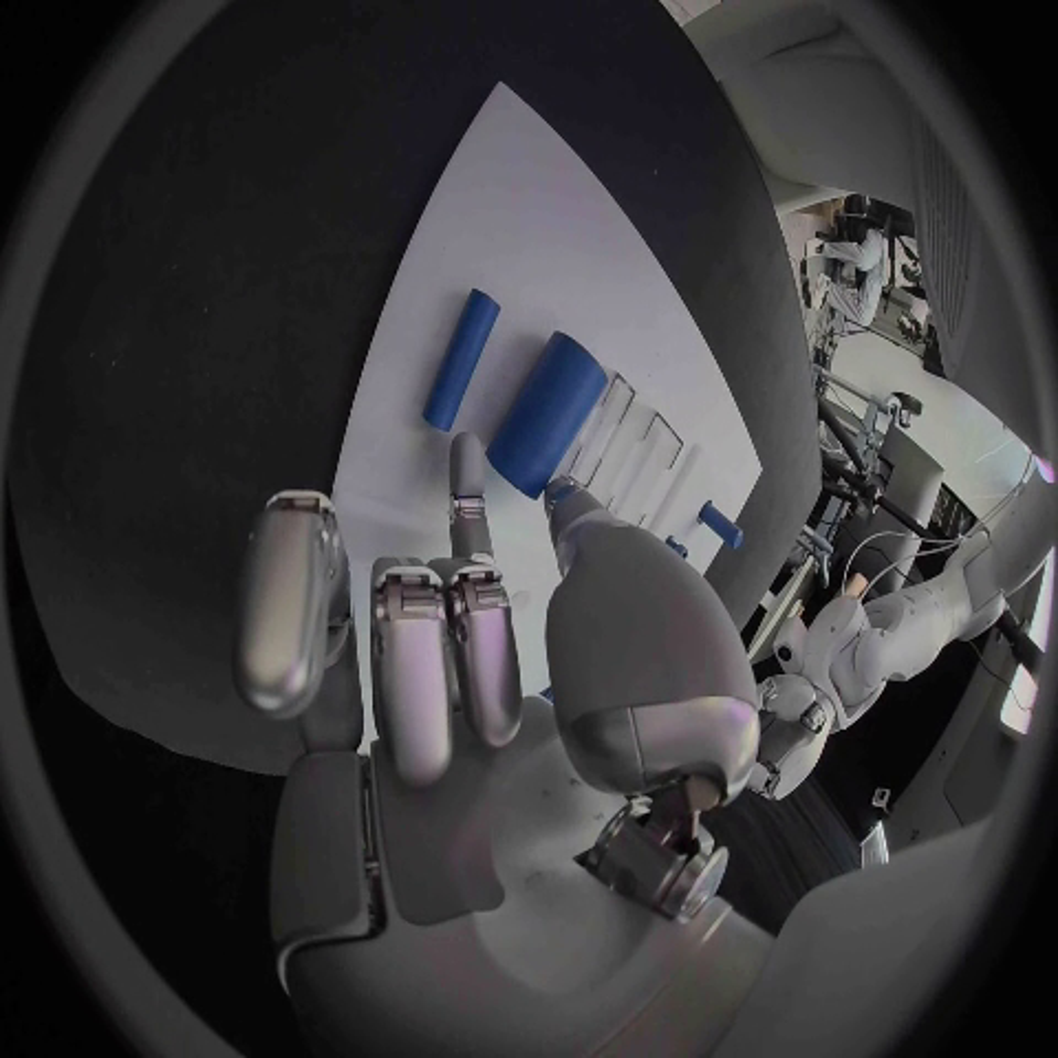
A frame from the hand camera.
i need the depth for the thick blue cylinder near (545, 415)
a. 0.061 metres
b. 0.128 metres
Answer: b
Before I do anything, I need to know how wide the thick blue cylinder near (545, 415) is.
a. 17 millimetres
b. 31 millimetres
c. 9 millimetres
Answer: b
